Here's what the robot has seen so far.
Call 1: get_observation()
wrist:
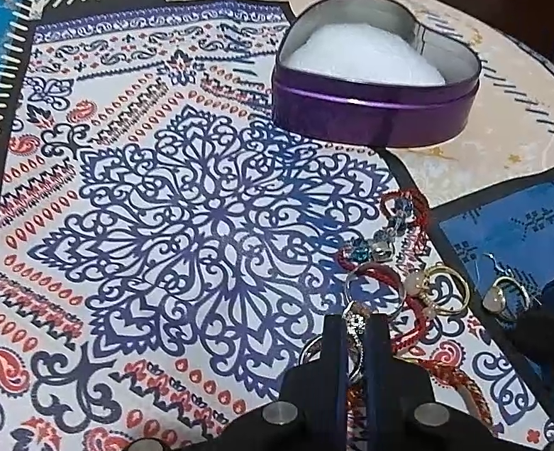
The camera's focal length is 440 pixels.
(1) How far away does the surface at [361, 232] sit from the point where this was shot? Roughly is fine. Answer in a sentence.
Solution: It's about 16cm away.
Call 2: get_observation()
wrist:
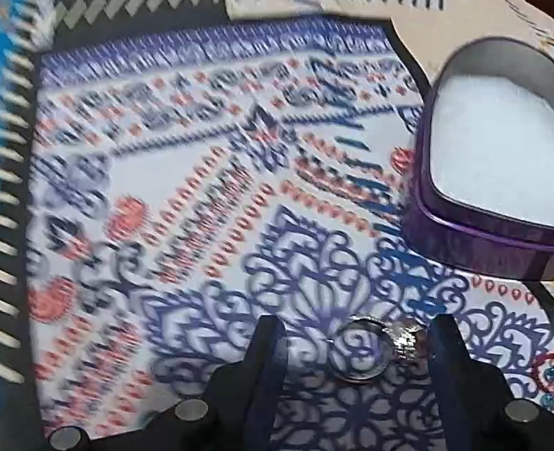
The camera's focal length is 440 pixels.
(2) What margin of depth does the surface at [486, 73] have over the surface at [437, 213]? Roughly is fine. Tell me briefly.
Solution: Around 4cm, I think.
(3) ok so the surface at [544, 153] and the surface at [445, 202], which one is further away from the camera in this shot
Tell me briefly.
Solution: the surface at [544, 153]
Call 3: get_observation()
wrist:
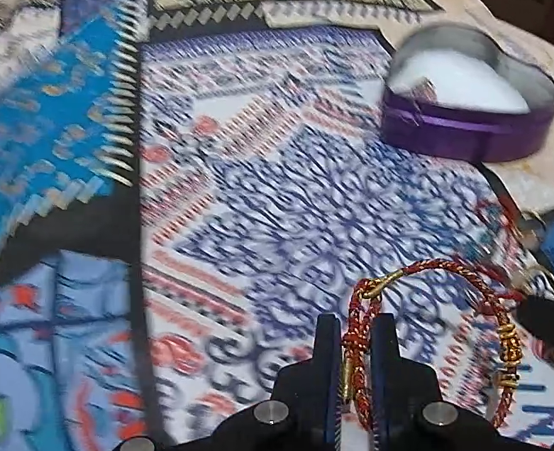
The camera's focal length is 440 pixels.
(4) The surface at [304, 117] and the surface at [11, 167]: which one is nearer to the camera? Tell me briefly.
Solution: the surface at [11, 167]
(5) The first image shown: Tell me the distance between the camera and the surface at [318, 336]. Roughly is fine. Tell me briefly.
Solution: Around 14cm.
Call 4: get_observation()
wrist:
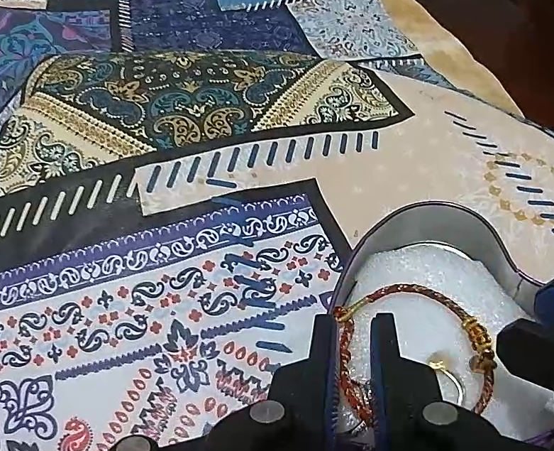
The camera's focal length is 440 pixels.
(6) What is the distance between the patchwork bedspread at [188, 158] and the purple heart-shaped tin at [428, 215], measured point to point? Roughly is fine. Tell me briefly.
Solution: 12cm or so.
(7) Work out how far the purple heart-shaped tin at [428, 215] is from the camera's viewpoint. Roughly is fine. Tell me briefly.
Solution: 16cm.
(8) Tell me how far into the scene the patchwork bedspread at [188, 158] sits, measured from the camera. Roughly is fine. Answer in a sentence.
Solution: It's roughly 21cm from the lens.
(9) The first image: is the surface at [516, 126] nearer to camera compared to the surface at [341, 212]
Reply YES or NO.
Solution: NO
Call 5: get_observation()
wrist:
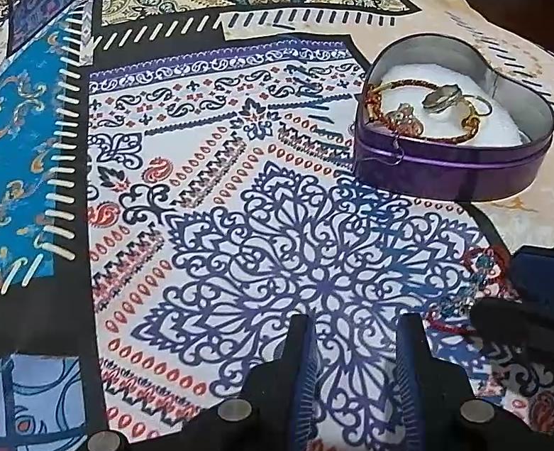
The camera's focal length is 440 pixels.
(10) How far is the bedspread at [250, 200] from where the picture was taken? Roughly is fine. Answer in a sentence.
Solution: It's roughly 20cm from the lens.
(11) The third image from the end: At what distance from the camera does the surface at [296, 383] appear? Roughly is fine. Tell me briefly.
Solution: Approximately 9cm.
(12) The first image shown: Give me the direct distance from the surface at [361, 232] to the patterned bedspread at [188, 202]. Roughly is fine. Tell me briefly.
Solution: Close to 7cm.
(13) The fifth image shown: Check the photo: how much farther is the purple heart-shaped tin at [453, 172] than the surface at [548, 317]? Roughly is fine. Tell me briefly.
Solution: Approximately 7cm.
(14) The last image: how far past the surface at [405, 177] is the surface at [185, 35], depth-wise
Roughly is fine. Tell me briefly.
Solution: 6cm behind.
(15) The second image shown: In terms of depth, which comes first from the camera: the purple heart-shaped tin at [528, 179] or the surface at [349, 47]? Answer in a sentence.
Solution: Pretty sure it's the purple heart-shaped tin at [528, 179].
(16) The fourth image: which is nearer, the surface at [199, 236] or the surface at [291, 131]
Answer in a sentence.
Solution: The nearer one is the surface at [199, 236].
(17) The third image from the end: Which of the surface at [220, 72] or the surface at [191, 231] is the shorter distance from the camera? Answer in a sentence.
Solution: The surface at [191, 231] is closest.
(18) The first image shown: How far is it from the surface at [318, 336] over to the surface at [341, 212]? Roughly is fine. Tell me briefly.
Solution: Roughly 5cm in a straight line.
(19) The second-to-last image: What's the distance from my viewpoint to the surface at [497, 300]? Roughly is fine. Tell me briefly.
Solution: 15cm or so.
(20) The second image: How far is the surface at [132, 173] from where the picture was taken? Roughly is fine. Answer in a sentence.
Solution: Its depth is about 15cm.
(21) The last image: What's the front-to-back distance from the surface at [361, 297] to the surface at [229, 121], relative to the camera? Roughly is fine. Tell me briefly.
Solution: Around 6cm, I think.
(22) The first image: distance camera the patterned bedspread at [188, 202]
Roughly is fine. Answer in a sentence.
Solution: The camera is 17cm from the patterned bedspread at [188, 202].
